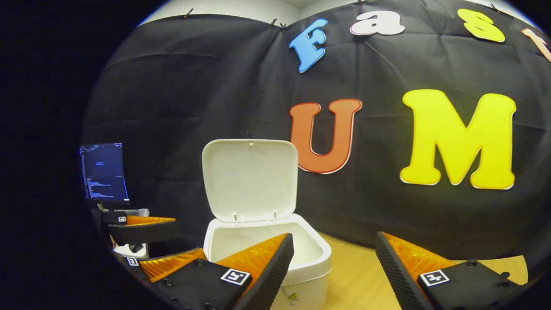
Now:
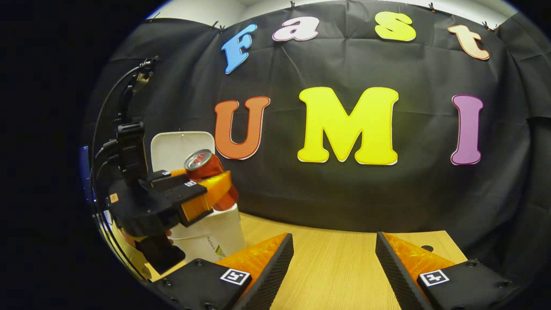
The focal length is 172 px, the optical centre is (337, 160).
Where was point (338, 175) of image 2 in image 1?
[447, 200]
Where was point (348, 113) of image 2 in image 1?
[465, 123]
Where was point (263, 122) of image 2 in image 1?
[353, 130]
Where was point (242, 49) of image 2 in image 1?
[316, 45]
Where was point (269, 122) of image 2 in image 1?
[361, 130]
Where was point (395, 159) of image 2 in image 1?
[512, 182]
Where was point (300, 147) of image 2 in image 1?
[405, 165]
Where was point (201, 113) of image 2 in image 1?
[272, 116]
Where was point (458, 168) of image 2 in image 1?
out of view
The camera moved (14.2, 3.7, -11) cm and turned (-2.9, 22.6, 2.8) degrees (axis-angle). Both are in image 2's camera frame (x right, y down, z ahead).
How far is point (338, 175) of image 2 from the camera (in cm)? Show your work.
Match in image 1: (447, 200)
Lens distortion: too large to triangulate
Depth by eye ≈ 61.5 cm
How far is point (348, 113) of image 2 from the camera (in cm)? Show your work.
Match in image 1: (465, 123)
Lens distortion: too large to triangulate
Depth by eye ≈ 58.3 cm
